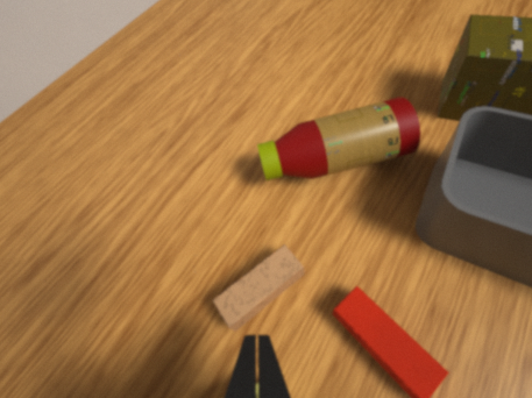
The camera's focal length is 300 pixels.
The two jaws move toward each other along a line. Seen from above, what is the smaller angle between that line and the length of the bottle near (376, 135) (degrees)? 10
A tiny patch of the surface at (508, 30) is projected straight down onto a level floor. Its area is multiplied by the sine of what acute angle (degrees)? 90
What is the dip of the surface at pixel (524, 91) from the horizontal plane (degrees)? 90
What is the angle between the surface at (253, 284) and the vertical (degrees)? 90
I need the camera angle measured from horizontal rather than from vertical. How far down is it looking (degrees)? 60
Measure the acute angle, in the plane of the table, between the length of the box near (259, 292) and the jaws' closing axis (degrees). 35
